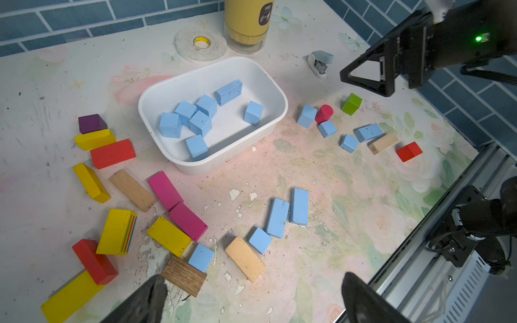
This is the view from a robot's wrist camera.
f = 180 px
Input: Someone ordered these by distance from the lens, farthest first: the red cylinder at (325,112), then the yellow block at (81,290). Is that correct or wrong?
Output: Correct
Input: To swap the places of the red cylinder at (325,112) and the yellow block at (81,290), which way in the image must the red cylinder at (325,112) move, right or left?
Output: Left
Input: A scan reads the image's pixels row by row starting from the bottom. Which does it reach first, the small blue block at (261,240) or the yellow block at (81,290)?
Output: The yellow block
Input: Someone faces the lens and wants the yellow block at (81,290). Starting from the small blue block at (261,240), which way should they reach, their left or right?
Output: Right
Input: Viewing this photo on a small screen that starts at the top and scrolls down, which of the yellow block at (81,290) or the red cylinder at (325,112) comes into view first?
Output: The red cylinder
